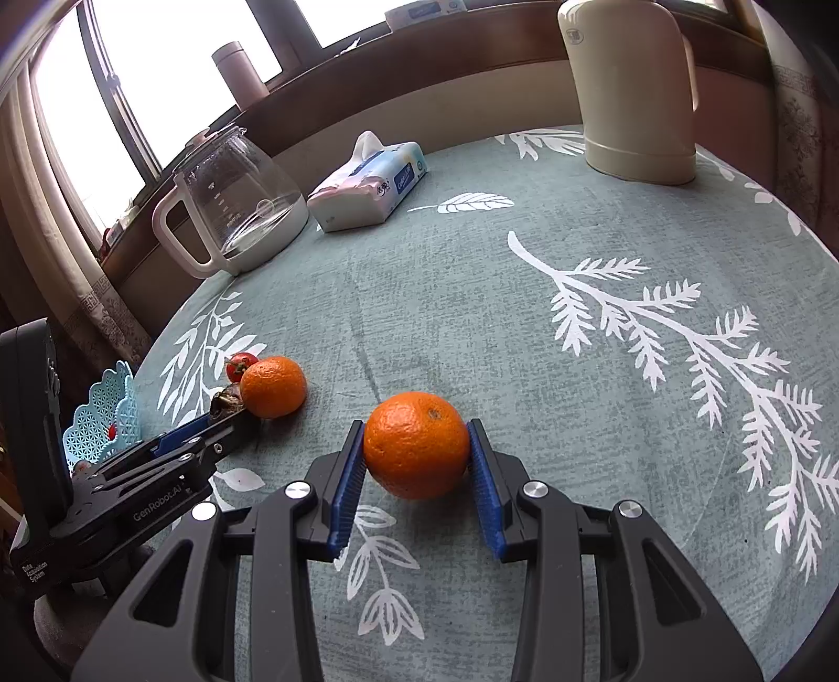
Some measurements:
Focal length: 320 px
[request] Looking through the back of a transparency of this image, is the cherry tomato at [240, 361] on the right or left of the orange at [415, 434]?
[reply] Right.
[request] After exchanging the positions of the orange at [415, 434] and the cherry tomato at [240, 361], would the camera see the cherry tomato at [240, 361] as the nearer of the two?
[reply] Yes.
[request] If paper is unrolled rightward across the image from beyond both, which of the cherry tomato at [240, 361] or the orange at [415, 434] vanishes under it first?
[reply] The cherry tomato.
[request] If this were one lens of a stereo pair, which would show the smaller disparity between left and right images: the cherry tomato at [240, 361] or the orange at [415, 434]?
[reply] The cherry tomato.
